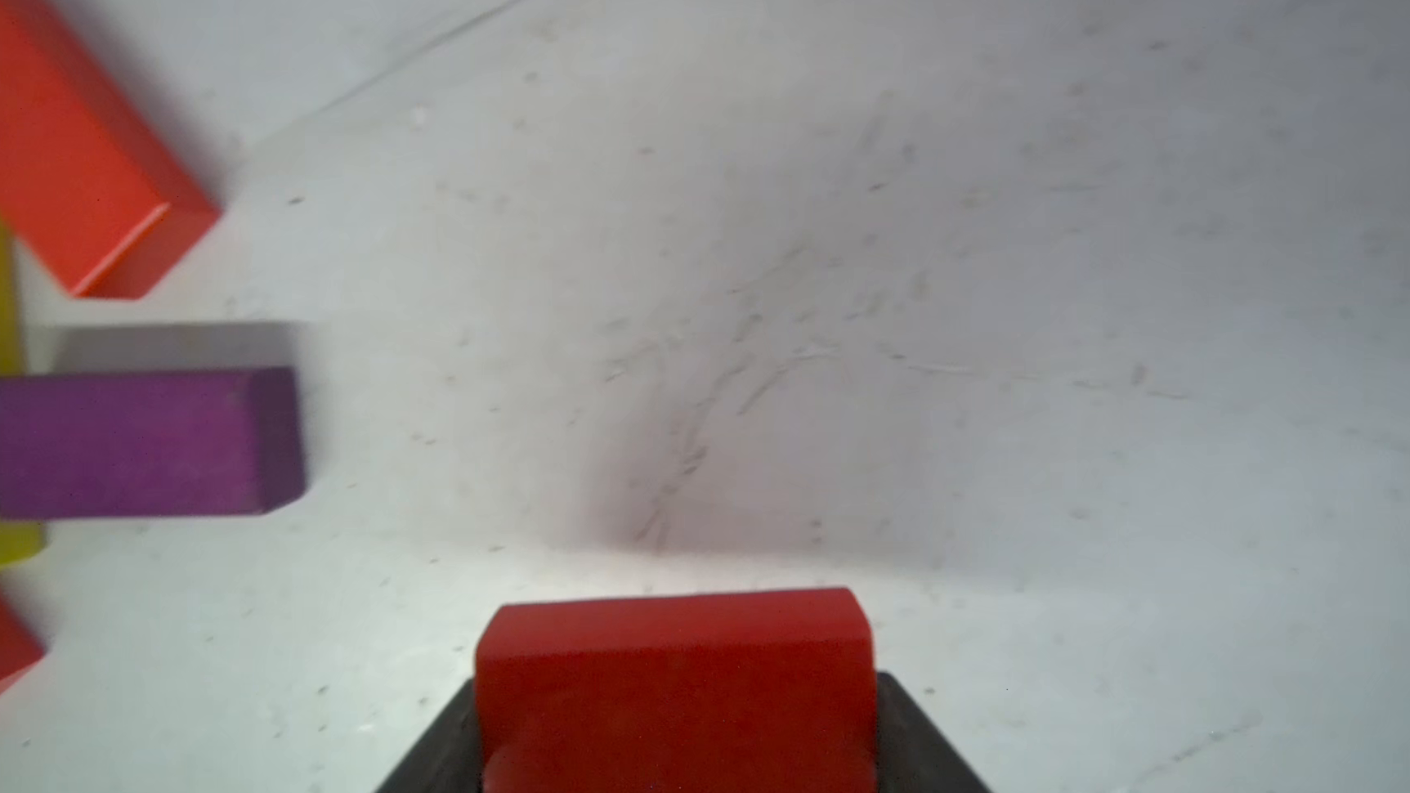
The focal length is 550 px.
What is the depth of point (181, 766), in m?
0.137
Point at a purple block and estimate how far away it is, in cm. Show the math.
Pixel: (109, 442)
Endpoints: (137, 374), (142, 516)
Apparent size = √((142 − 137)² + (516 − 374)²) = 142 px
Physical size ≈ 2.8 cm
Depth = focal length × physical size / apparent size = 550 × 2.8 / 142 = 10.8 cm
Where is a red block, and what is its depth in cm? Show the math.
Pixel: (654, 708)
Endpoints: (479, 717), (876, 699)
Apparent size = √((876 − 479)² + (717 − 699)²) = 397 px
Physical size ≈ 6.1 cm
Depth = focal length × physical size / apparent size = 550 × 6.1 / 397 = 8.5 cm
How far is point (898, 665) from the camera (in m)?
0.130
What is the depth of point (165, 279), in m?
0.127
